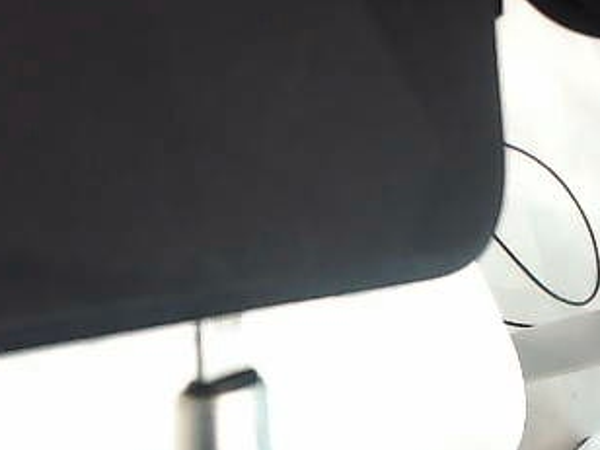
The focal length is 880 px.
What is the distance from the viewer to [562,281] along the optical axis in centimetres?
191.3

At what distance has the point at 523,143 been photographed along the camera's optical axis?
78.65 inches

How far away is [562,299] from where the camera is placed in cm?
188.8

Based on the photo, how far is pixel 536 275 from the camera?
72.64 inches

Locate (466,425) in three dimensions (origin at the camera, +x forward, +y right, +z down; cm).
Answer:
(41.2, 7.7, 9.2)

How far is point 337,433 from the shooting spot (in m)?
0.354

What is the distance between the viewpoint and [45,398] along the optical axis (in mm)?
274

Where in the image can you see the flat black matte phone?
(88, 16)

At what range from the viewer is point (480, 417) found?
1.380ft

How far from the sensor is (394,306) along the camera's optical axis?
403mm
